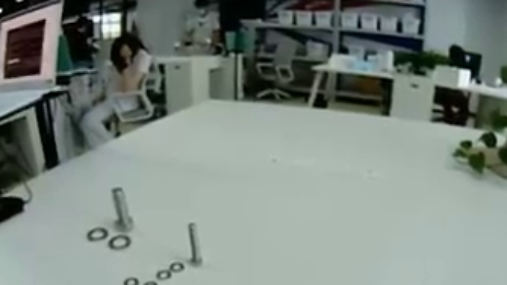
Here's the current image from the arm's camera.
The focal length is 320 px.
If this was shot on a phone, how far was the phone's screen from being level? roughly 71°
